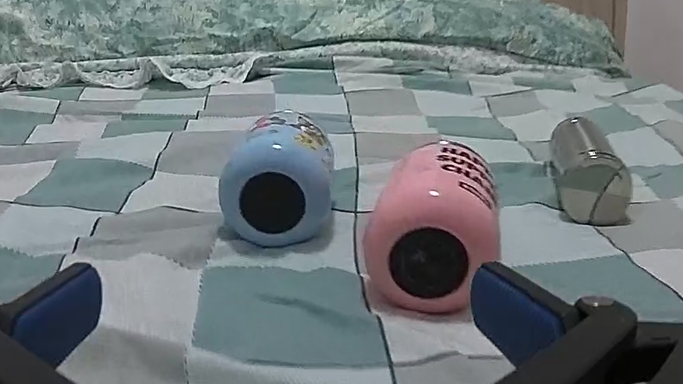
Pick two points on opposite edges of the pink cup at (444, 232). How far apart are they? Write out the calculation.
Actual size ≈ 7.8 cm
Endpoints: (379, 200), (498, 259)
Size in pixels = √((498 - 379)² + (259 - 200)²) = 133 px
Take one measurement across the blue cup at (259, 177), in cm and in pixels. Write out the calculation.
Actual size ≈ 7.8 cm
Endpoints: (220, 176), (330, 181)
Size in pixels = √((330 - 220)² + (181 - 176)²) = 110 px
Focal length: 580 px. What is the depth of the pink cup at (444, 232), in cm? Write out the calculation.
Distance = focal length · actual size / size in pixels = 580 · 7.8 / 133 = 34.0 cm
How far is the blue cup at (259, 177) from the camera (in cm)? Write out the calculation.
Distance = focal length · actual size / size in pixels = 580 · 7.8 / 110 = 41.1 cm
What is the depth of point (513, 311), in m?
0.12
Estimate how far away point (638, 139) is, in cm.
63.4
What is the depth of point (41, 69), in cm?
94.6
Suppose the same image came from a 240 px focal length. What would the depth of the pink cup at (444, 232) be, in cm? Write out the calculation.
Distance = focal length · actual size / size in pixels = 240 · 7.8 / 133 = 14.1 cm
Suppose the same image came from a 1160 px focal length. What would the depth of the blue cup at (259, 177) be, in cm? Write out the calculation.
Distance = focal length · actual size / size in pixels = 1160 · 7.8 / 110 = 82.3 cm
